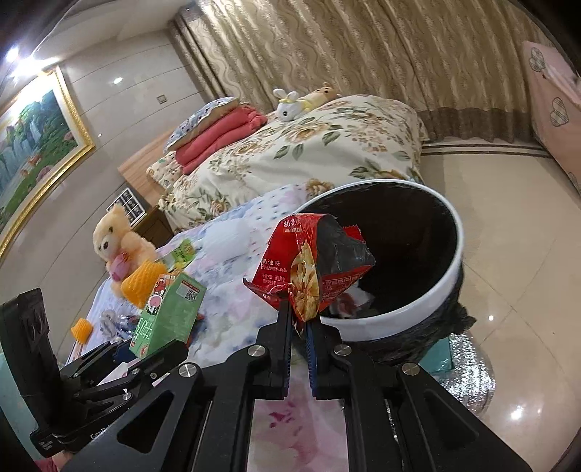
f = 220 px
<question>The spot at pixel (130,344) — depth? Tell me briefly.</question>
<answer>Maybe 5.8 in.</answer>
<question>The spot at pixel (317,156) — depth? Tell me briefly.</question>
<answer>Maybe 26.6 in.</answer>
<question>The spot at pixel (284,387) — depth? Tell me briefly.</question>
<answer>Maybe 2.7 in.</answer>
